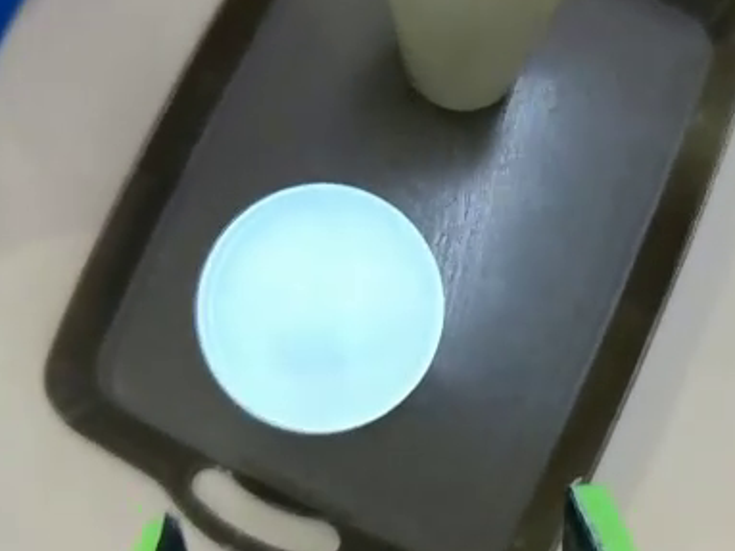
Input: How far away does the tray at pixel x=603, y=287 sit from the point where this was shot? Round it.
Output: 36 centimeters
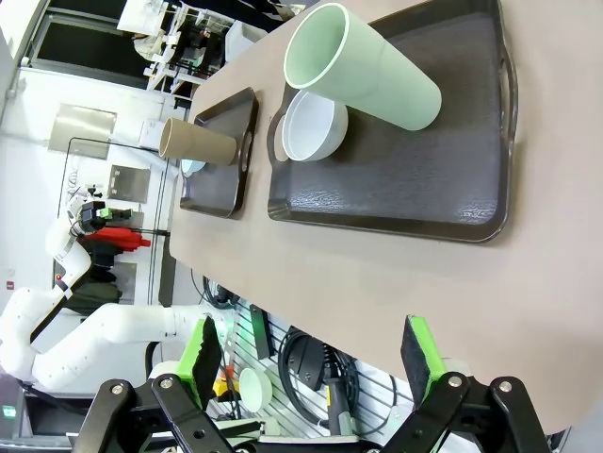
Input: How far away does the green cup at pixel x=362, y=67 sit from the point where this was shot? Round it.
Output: 26 centimeters
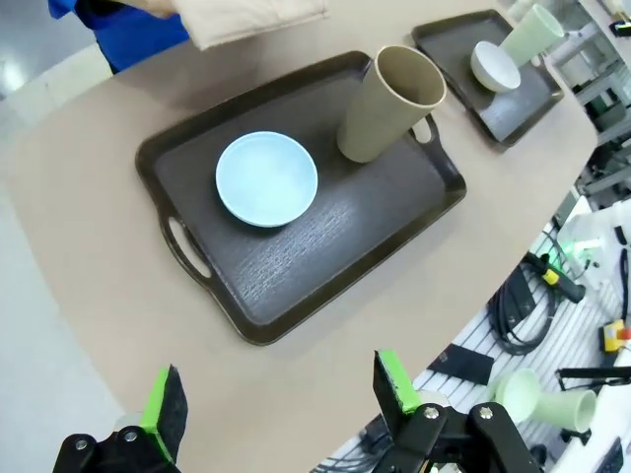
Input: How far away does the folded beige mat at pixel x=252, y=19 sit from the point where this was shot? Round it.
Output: 33 centimeters
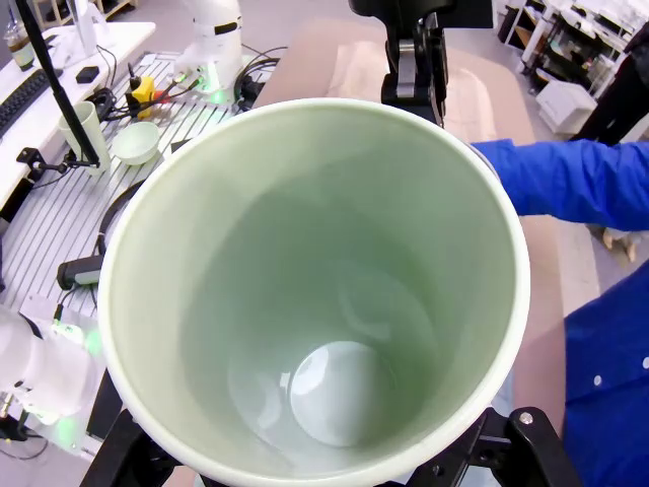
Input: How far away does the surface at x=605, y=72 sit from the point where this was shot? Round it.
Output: 211 centimeters
